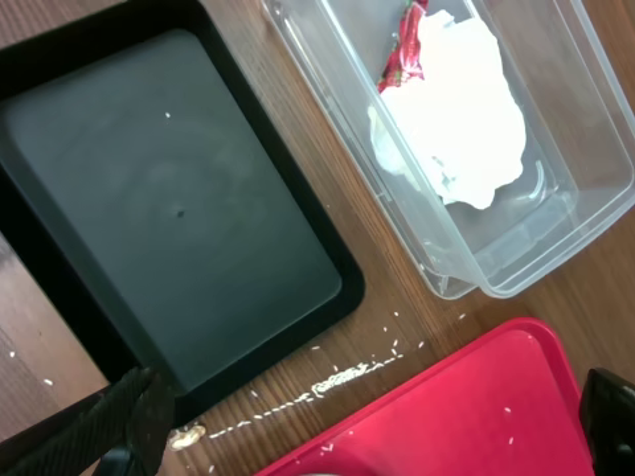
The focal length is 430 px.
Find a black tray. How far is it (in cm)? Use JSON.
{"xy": [125, 164], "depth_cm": 32.1}
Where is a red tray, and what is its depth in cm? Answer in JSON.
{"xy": [479, 418], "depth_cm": 40.5}
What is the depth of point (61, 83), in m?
0.31
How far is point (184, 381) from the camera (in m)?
0.33
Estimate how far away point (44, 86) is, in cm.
30.6
